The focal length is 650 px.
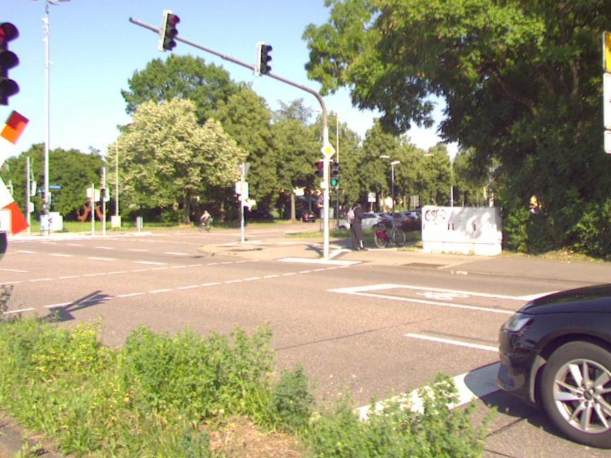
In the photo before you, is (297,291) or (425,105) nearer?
(297,291)

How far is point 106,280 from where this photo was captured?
14992mm

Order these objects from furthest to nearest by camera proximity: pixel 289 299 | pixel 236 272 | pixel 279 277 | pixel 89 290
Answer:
pixel 236 272 → pixel 279 277 → pixel 89 290 → pixel 289 299

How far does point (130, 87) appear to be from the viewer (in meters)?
80.9

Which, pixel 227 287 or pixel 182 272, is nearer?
pixel 227 287

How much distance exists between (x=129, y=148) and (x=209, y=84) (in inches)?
1016

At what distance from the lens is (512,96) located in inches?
786

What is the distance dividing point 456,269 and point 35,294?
979cm

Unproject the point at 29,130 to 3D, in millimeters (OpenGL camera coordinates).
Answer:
(-2871, 1010, -7030)

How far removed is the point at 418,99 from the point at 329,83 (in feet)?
41.9

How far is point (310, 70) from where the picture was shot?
111 feet

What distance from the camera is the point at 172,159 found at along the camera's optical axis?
183 ft

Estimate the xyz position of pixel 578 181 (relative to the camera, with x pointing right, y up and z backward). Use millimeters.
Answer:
(7792, 1303, -17706)

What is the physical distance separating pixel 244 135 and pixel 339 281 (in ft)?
177

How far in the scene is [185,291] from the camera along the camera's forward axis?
488 inches

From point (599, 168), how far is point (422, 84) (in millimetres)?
5909

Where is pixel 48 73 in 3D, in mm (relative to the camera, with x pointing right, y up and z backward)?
(-15662, 9281, -40948)

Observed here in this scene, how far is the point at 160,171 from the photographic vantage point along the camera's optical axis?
5588 cm

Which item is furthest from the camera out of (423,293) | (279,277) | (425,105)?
(425,105)

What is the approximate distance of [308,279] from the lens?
1515 centimetres

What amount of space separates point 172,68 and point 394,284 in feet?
232

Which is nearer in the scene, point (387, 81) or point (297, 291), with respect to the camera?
point (297, 291)

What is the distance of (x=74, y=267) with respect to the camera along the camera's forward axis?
19137 millimetres
